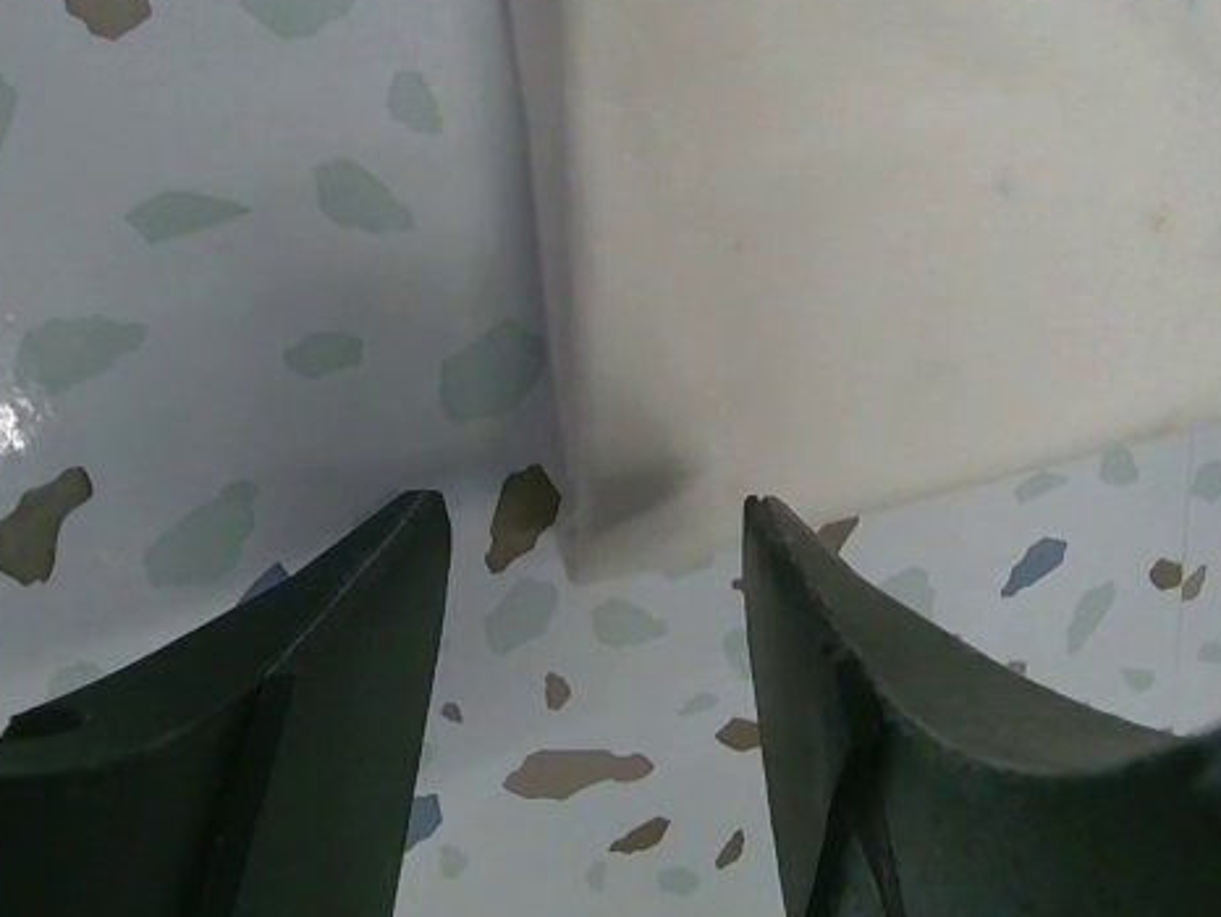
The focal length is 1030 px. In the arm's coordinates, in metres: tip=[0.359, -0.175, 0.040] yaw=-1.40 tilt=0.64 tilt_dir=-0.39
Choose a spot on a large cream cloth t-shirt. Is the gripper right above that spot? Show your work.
Large cream cloth t-shirt: pixel (994, 64)
Going straight down, the gripper lands at: (533, 438)
Offset right in the picture ≈ 0.085 m
Offset up in the picture ≈ 0.062 m
Picture right, in the arm's axes = (cos(yaw), sin(yaw)) = (cos(-1.40), sin(-1.40)) = (0.170, -0.985)
Picture up, in the arm's axes = (-sin(yaw), cos(yaw)) = (0.985, 0.170)
Move = offset right × picture right + offset up × picture up = 0.085 × (0.170, -0.985) + 0.062 × (0.985, 0.170) = (0.076, -0.073) m
Goal = tip + move = (0.359, -0.175) + (0.076, -0.073) = (0.435, -0.248) m
Distance to move = √(0.076² + (-0.073)²) = 0.105 m
Lined up (within 0.02 m)? 0.105 ≥ 0.02, so no
